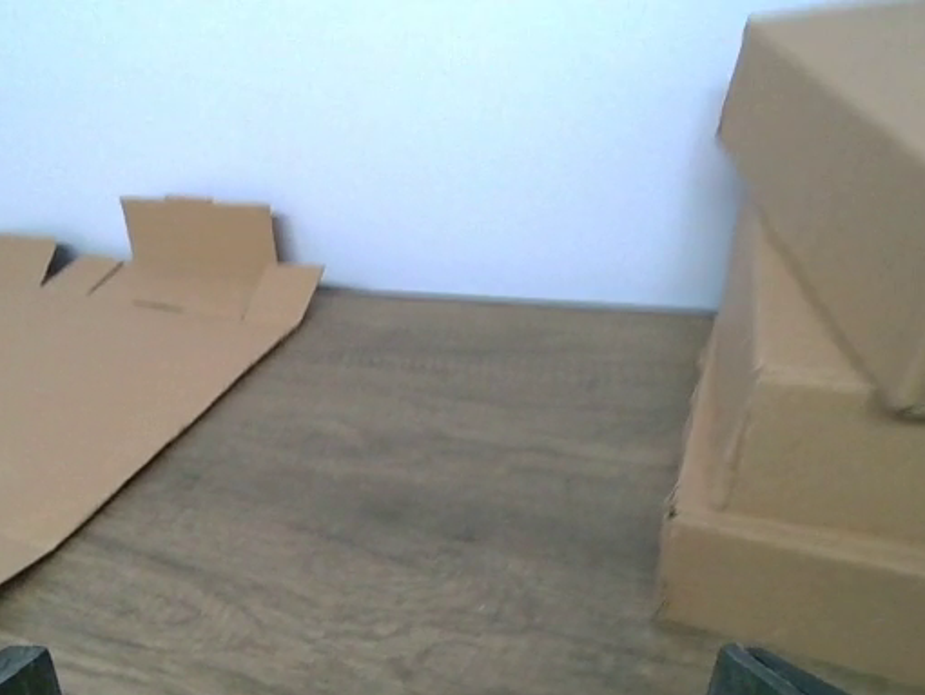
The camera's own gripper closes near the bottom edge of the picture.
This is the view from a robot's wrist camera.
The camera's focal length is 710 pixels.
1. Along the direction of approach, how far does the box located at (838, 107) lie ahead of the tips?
roughly 201 millimeters
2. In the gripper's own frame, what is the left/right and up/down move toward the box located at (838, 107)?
160 millimeters to the right; 72 millimeters up
